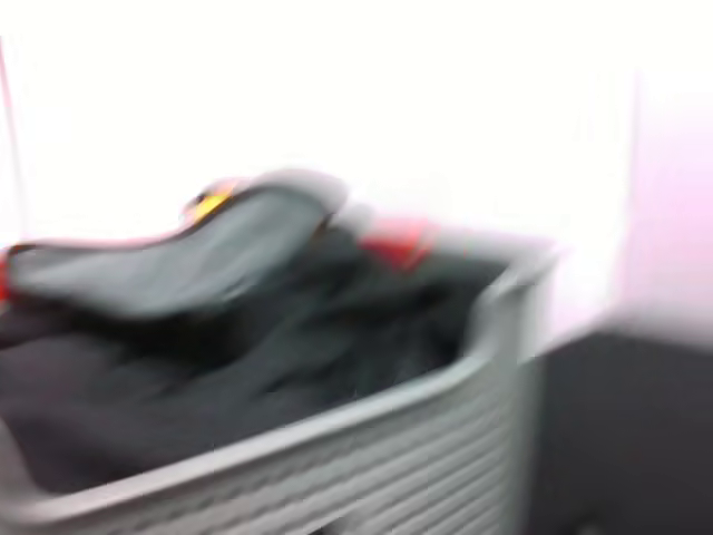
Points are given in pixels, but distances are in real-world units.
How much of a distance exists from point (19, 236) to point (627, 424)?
1.450ft

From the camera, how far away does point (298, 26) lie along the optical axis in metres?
0.516

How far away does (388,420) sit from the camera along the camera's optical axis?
26.0 cm

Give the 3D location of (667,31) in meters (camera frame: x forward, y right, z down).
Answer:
(0.848, 0.394, -0.296)

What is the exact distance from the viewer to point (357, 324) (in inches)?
13.02

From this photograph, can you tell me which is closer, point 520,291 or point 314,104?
point 520,291

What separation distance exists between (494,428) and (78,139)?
302mm

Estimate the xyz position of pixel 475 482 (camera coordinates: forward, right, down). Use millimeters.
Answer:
(306, 57, 95)

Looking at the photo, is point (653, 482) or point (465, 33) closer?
point (653, 482)

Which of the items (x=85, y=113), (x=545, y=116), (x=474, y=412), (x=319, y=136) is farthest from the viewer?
(x=545, y=116)

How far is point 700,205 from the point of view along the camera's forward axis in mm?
870

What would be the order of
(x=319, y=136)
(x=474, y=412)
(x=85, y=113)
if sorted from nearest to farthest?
(x=474, y=412) → (x=85, y=113) → (x=319, y=136)

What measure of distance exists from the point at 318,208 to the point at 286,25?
0.164 metres

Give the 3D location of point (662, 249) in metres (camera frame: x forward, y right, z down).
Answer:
(0.902, 0.412, -0.029)

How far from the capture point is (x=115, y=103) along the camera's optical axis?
0.435 m

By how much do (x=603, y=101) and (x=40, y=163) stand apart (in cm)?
64.6

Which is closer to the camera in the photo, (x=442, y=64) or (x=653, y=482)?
(x=653, y=482)

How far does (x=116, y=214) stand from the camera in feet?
1.456

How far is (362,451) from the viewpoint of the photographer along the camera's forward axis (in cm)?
25.3

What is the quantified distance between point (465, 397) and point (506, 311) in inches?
1.68

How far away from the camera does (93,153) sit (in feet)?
1.413

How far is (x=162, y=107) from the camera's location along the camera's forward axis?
0.455m

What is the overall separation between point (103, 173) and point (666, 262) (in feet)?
2.438
